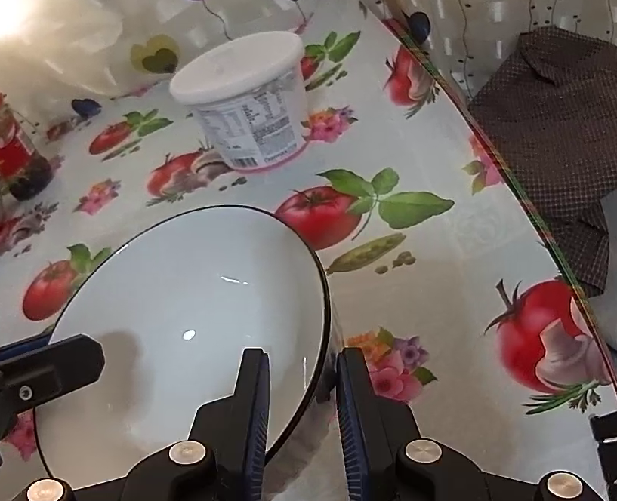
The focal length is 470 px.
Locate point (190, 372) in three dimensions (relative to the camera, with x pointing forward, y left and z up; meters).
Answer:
(0.169, 0.045, -0.047)

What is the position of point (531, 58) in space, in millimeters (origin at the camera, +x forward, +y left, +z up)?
(538, -303, 257)

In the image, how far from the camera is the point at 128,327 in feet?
0.572

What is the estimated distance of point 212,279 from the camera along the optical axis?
0.579 feet

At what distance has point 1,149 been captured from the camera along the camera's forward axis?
1.505 feet

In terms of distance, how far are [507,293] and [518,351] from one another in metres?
0.038

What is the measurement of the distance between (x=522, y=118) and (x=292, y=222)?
1.297ft

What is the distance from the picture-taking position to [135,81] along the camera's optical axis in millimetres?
603

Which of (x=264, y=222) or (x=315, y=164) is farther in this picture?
(x=315, y=164)

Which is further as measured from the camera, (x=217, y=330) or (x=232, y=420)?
(x=217, y=330)

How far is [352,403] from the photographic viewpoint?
0.098 meters

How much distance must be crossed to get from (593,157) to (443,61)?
0.790 ft

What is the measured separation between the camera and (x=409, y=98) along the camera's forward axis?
0.376 meters

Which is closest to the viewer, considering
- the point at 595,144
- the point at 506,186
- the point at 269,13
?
the point at 506,186

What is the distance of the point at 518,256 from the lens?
259mm

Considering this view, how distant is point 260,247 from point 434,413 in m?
0.127

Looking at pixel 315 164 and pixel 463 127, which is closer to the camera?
pixel 463 127

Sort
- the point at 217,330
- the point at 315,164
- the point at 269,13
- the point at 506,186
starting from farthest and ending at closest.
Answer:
1. the point at 269,13
2. the point at 315,164
3. the point at 506,186
4. the point at 217,330

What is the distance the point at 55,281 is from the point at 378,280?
0.289 metres

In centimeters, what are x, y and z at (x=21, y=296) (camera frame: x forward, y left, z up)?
(37.9, 27.1, -4.5)

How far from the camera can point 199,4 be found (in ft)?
1.738

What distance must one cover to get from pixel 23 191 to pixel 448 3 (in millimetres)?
604

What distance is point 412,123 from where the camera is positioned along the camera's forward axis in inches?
14.34
